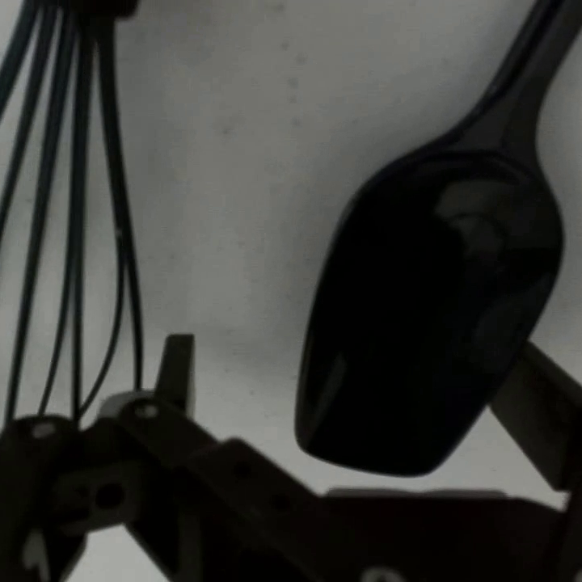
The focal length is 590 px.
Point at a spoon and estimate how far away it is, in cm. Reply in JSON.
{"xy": [432, 315], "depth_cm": 13.6}
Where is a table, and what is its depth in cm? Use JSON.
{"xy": [223, 186], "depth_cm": 14.1}
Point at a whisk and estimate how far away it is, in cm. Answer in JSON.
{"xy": [33, 251], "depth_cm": 15.1}
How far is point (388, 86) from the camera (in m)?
0.126
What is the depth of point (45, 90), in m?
0.130
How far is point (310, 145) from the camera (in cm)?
13.4
